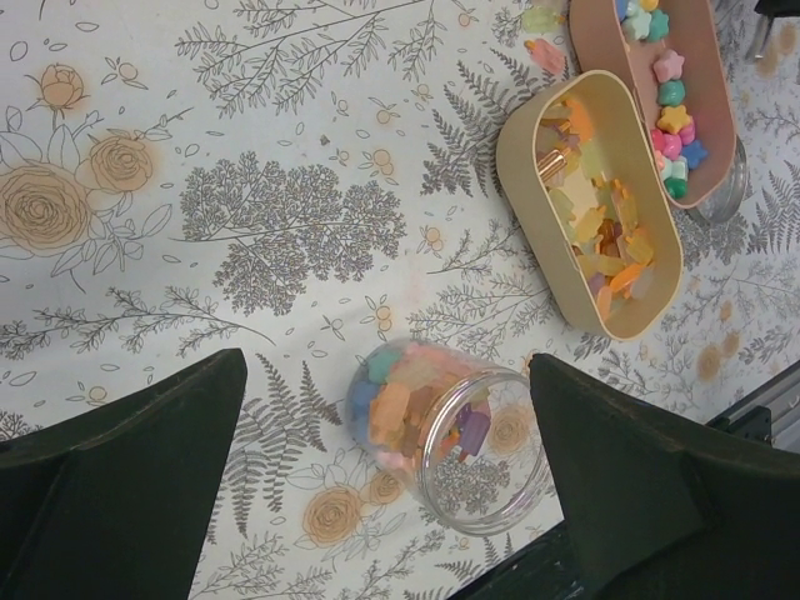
Q: Is the tool tip left of the beige tray near (606, 99)?
A: yep
Q: How far past the fingertips, in the pointing direction, is the beige tray near (606, 99)? Answer in cm. Tell me briefly.
A: The approach depth from the fingertips to the beige tray near (606, 99) is about 24.4 cm.
